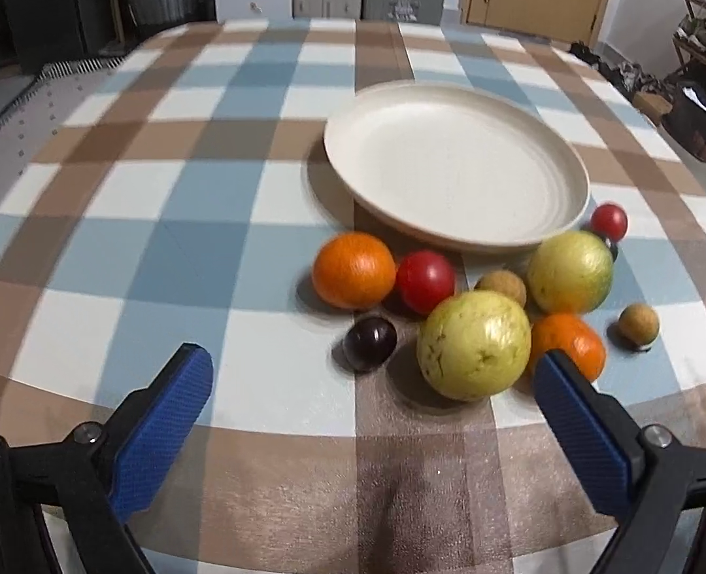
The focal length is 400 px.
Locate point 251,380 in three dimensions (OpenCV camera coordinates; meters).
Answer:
(-0.049, 0.045, 0.186)

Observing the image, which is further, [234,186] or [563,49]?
[563,49]

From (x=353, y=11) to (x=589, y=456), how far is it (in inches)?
71.49

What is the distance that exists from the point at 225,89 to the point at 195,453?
13.35 inches

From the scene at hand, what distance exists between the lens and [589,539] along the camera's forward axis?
0.138 meters

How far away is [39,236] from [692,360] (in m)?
0.462

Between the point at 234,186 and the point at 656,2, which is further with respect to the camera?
the point at 656,2

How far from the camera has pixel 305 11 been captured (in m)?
1.429

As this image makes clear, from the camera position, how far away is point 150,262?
0.223m

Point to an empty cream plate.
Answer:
(454, 165)

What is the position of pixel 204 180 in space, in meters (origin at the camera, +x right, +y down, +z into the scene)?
(-0.108, -0.074, 0.270)

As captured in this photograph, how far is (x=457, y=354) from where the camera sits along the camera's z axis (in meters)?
0.155

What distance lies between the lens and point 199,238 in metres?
0.237

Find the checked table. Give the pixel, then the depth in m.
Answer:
(185, 230), 0.240 m

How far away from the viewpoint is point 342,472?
0.534 feet

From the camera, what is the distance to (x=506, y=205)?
0.265m

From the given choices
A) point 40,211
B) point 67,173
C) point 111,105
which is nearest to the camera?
point 40,211

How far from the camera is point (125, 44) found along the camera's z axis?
151.2cm

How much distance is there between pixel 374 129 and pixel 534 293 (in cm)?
18.8
